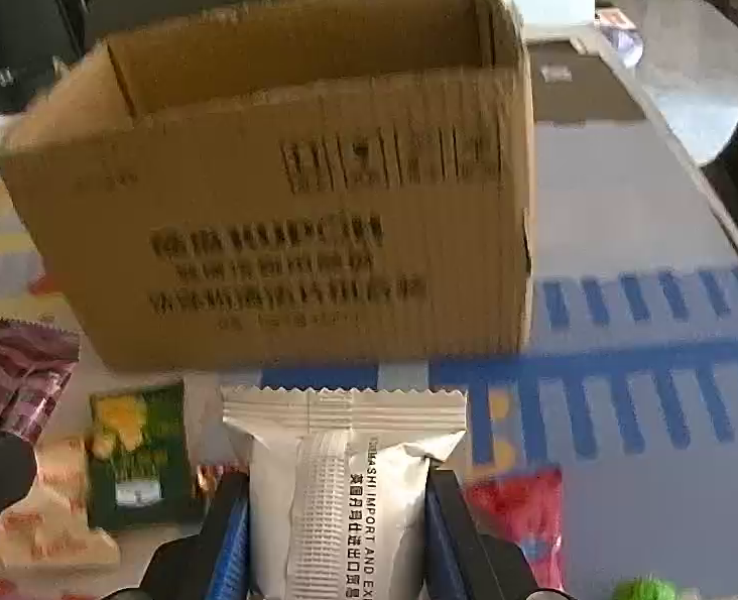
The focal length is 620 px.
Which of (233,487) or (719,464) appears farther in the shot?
(719,464)

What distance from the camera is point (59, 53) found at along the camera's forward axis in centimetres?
156.9

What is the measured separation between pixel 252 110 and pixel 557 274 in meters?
0.203

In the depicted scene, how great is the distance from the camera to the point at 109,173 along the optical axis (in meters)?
0.237

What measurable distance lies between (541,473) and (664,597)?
76mm

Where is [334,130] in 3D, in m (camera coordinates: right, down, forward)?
(-0.012, -0.061, 0.219)

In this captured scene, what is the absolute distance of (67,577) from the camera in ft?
0.798

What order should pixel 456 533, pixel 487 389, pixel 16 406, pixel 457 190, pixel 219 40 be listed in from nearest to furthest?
1. pixel 456 533
2. pixel 16 406
3. pixel 457 190
4. pixel 487 389
5. pixel 219 40

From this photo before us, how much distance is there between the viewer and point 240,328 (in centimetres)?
29.7

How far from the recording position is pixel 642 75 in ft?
7.046

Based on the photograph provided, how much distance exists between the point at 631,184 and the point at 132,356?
1.105ft

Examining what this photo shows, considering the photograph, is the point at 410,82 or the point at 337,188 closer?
the point at 410,82

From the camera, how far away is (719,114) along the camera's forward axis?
1886 millimetres

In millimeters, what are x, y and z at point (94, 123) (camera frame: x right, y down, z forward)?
(-158, -104, 325)

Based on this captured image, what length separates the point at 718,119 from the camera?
185.7 centimetres

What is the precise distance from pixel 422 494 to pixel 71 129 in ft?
0.943

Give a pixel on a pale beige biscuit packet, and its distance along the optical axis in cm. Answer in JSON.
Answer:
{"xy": [48, 531], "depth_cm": 23.7}

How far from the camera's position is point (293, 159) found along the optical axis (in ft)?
0.749

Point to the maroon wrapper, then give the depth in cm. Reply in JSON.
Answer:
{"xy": [11, 377], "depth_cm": 14.7}
